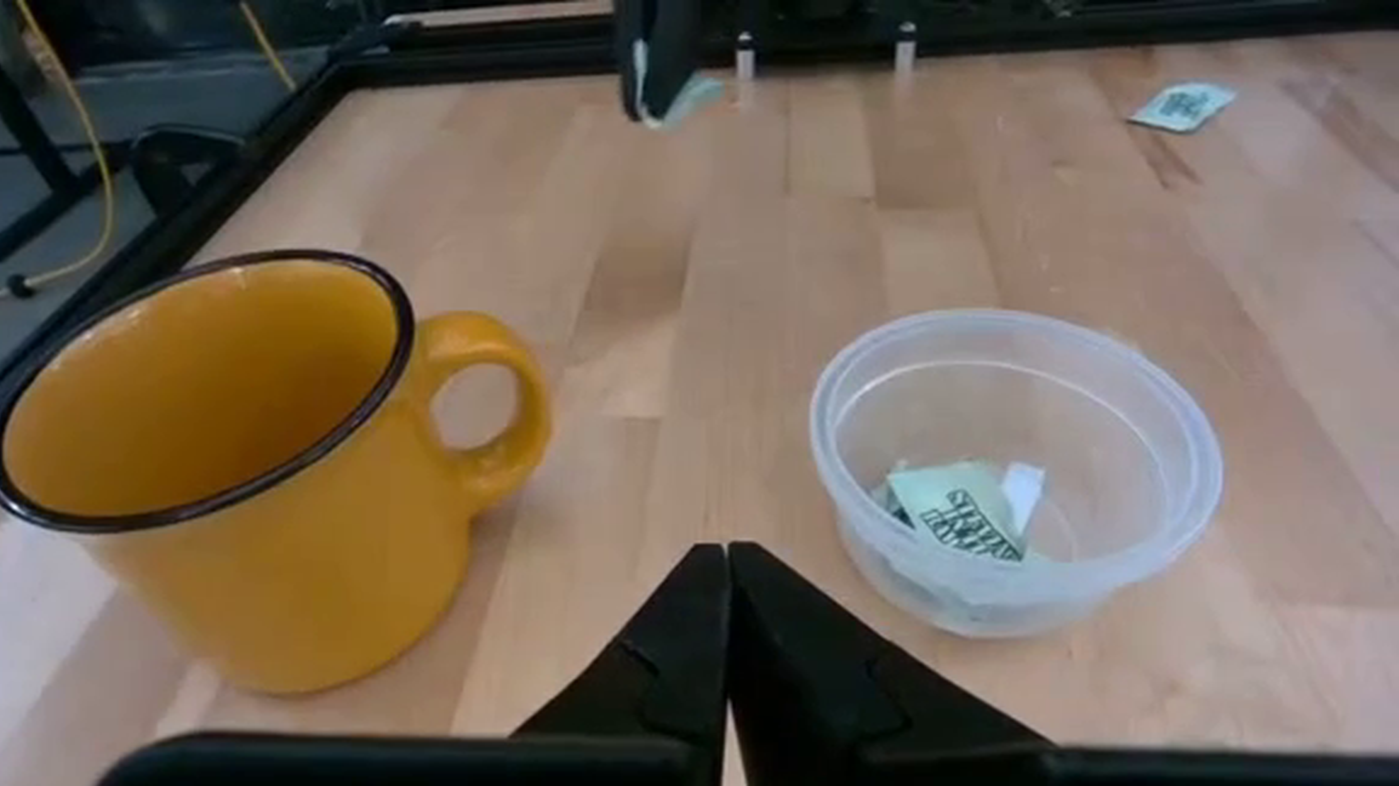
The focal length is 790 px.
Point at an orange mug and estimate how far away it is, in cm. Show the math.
Position in the image: (212, 437)
Opposite edges: (112, 309), (461, 575)
Size in the image = sqrt((461 - 112)^2 + (575 - 309)^2) = 439 px
Physical size ≈ 13.4 cm
Distance from the camera = focal length * physical size / size in the image = 790 * 13.4 / 439 = 24.1 cm
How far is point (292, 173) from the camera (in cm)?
52.0
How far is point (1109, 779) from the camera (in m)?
0.03
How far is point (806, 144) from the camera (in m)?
0.47
